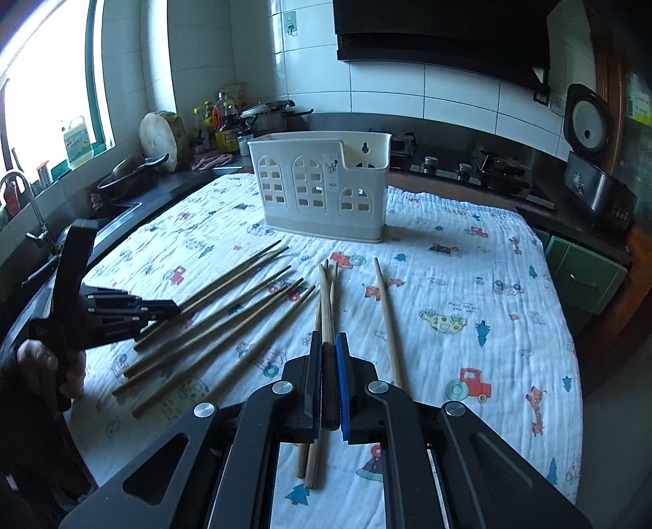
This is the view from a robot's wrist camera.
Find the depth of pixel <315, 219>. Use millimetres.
346mm or so.

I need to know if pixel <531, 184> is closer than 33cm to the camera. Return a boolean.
false

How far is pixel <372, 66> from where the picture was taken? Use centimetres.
Depth: 78.3cm.

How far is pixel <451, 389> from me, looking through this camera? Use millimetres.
178mm.

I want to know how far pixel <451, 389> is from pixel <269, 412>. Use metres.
I'd say 0.175m.

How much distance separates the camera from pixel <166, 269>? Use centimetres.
It's 32.5cm away.

